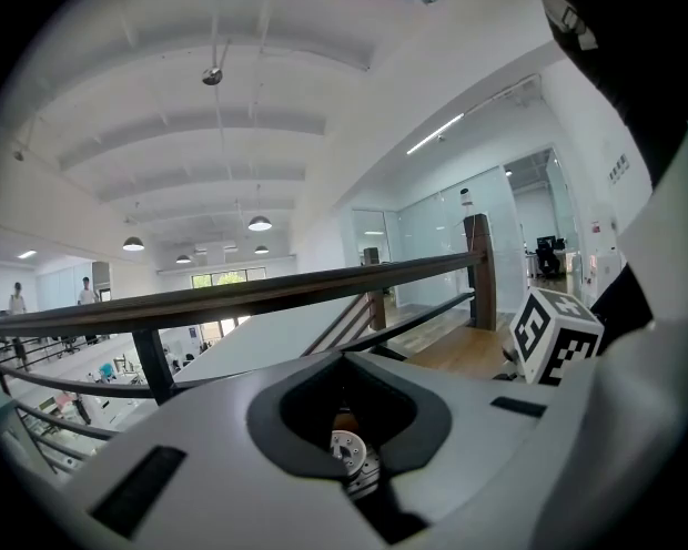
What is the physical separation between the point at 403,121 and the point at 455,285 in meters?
2.76

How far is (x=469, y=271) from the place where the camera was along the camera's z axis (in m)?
0.86

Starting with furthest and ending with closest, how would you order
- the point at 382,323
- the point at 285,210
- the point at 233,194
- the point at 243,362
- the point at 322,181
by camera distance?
the point at 285,210
the point at 233,194
the point at 322,181
the point at 382,323
the point at 243,362

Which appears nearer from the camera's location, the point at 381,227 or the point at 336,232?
the point at 336,232

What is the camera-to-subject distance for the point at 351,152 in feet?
6.36

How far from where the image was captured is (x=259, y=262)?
5.10 metres

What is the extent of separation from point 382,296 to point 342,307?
0.55 meters

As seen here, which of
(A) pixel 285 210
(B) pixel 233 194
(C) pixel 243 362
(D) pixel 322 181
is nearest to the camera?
(C) pixel 243 362

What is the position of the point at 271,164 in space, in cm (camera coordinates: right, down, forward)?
(-152.0, -231.4, 295.9)

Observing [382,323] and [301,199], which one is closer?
[382,323]

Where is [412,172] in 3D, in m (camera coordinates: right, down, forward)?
(1.431, -2.145, 3.035)

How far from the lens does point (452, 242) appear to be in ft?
9.08

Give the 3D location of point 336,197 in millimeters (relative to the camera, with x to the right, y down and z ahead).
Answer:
(-112, -1218, 2494)

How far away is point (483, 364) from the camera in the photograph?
0.32 metres

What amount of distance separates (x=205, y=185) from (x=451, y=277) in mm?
5377

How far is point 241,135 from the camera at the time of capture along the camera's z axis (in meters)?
2.03

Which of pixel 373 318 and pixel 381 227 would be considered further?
pixel 381 227

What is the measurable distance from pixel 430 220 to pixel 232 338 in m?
3.77

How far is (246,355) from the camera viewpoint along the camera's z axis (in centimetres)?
156.5

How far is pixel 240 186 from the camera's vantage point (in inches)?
125.26

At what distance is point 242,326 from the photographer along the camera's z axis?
1625 millimetres

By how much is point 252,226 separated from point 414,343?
11.439ft

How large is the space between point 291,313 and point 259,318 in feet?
1.20
